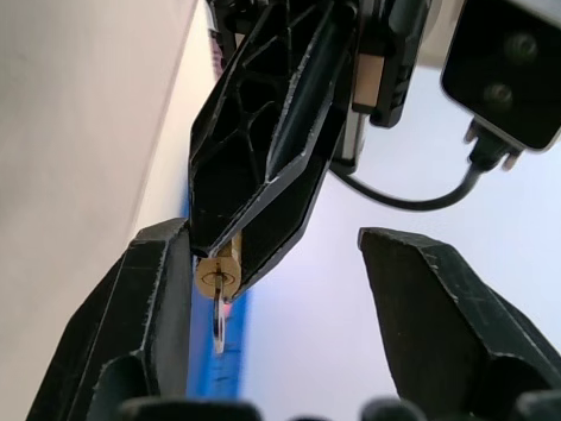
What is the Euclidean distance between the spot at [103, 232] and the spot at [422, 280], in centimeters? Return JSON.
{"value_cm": 29.1}
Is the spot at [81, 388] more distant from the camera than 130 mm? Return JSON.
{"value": false}
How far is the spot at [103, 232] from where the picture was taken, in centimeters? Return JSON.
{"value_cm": 32.9}
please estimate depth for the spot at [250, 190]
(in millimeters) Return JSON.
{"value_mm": 99}
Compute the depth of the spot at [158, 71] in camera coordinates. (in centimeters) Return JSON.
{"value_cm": 44.6}
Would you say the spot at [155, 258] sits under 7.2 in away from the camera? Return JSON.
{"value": true}
